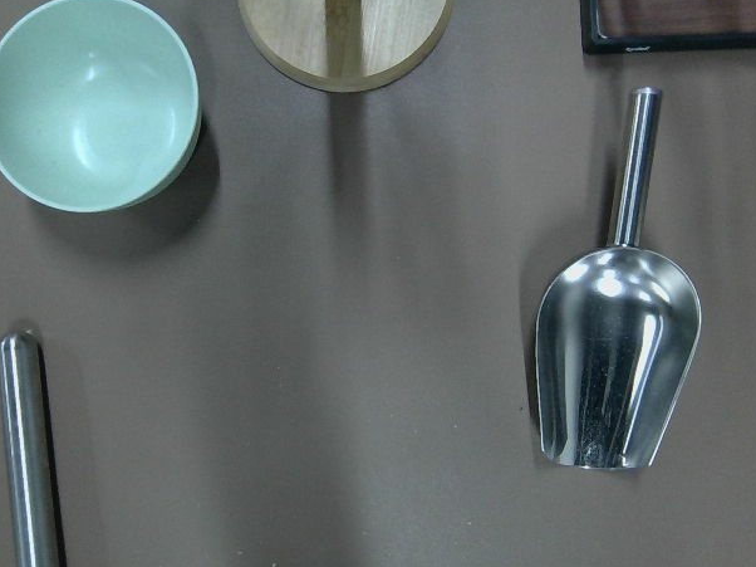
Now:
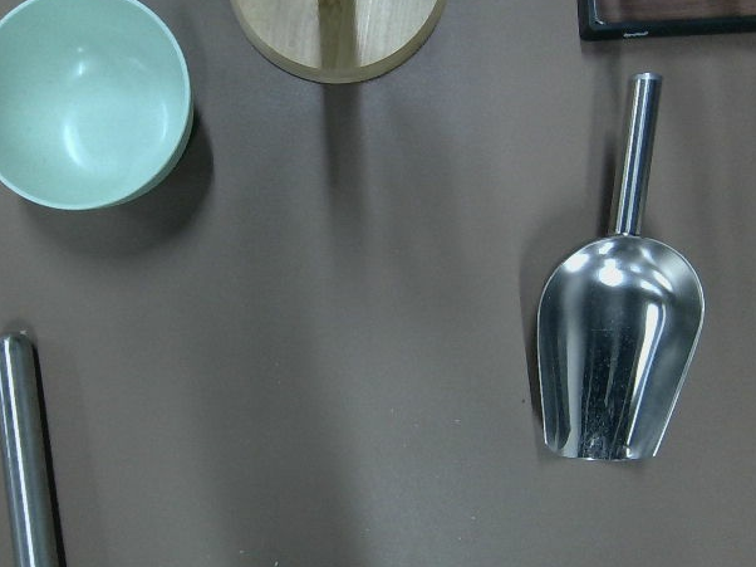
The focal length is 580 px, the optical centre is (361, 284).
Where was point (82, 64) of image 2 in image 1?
[92, 69]
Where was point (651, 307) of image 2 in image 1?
[648, 317]
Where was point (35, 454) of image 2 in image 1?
[39, 452]
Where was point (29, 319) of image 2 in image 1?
[35, 319]
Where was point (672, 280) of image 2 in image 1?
[670, 292]
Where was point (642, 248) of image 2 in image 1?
[640, 259]
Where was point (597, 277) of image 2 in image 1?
[596, 287]
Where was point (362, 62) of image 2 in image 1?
[368, 71]
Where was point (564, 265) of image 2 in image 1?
[563, 275]
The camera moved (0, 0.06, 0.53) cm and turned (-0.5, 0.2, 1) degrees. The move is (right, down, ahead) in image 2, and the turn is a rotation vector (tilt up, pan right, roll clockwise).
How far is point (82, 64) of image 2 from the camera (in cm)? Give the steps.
Match in image 1: (92, 69)
Lens distortion: small
With the camera's turn undone = (92, 69) rotated by (0.5, -0.2, -1) degrees = (85, 68)
Shift in y = 68 - 64 = 4 px, too small to triangulate
Depth ~ 38.3 cm
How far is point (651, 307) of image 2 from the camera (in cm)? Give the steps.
Match in image 1: (648, 317)
Lens distortion: small
With the camera's turn undone = (648, 317) rotated by (0.5, -0.2, -1) degrees = (646, 307)
Shift in x = 646 - 651 = -5 px, too small to triangulate
Depth ~ 34.8 cm
